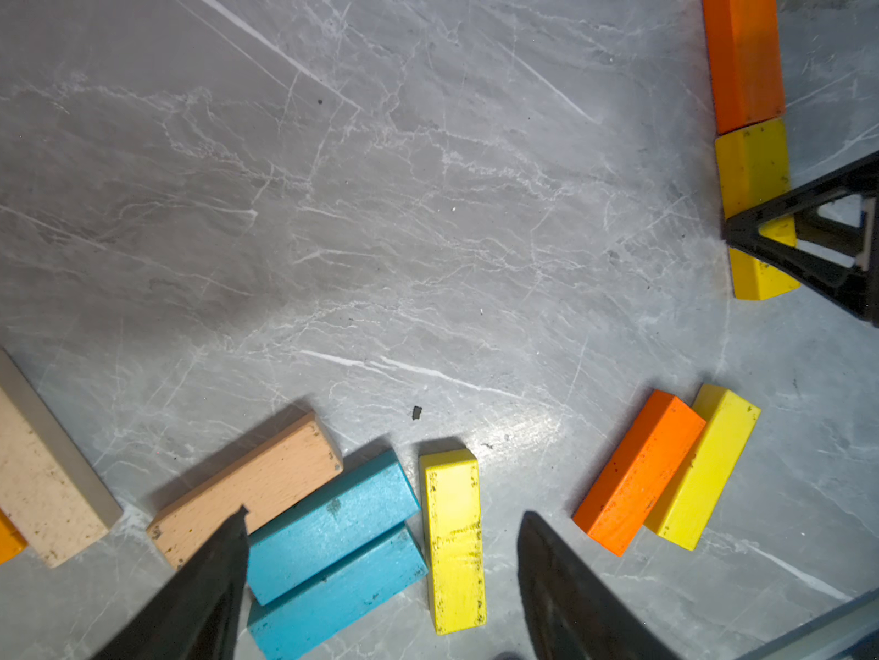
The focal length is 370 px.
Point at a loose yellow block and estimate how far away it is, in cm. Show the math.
Position in the image: (456, 543)
Edge pixels: (448, 451), (458, 631)
Size in pixels = √((458 - 448)² + (631 - 451)²) = 180 px
True size ≈ 9.4 cm
Depth = focal length · true size / size in pixels = 370 · 9.4 / 180 = 19.3 cm
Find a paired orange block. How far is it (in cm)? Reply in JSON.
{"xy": [638, 472], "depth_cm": 21.1}
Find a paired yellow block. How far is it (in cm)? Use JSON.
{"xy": [703, 465], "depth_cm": 21.7}
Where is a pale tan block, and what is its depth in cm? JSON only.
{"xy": [14, 457], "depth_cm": 15.6}
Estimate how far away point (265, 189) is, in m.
0.175
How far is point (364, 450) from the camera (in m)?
0.196
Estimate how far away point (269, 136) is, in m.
0.173
